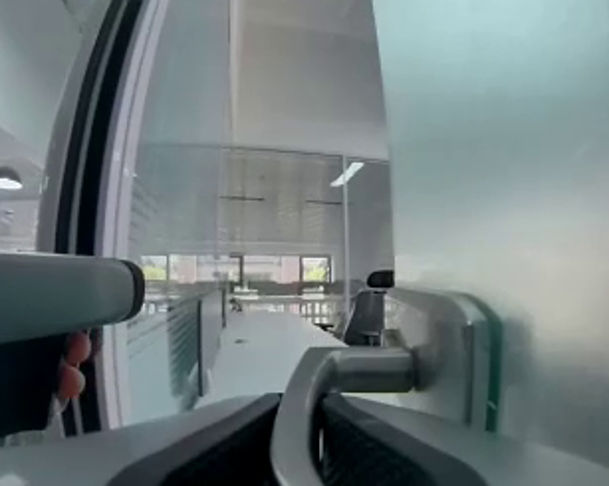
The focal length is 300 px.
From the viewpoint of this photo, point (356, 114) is 3.300 metres away.
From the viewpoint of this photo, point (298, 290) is 3.169 metres away.
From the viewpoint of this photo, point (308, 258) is 3.219 metres away.
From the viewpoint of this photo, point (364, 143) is 3.288 metres away.
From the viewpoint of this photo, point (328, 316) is 3.186 metres away.
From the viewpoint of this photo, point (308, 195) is 3.266 metres away.
